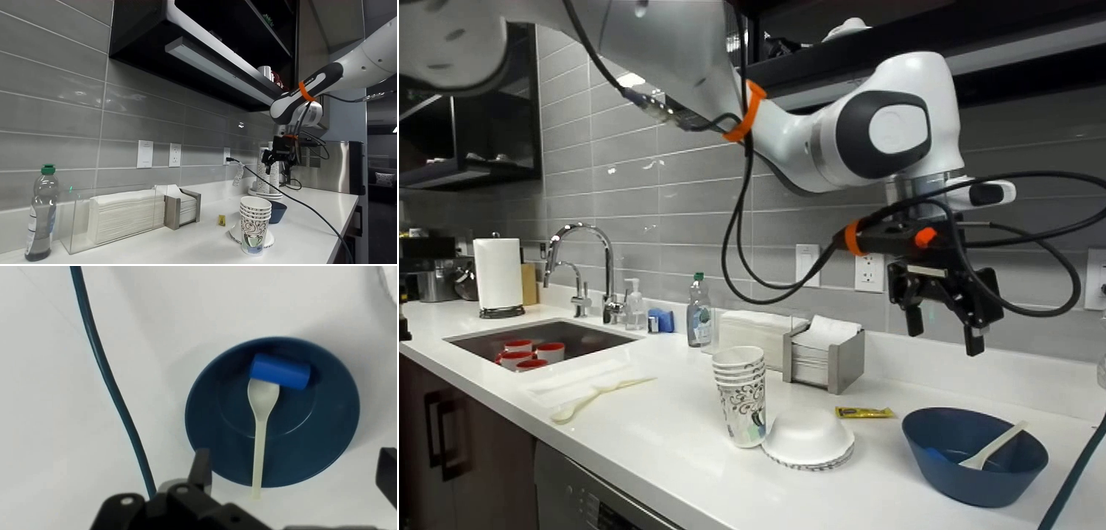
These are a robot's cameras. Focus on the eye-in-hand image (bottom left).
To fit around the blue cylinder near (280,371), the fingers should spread 0.027 metres.
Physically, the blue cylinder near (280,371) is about 0.063 metres in length.
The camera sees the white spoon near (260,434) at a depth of 0.367 metres.
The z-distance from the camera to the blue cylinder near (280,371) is 0.319 metres.
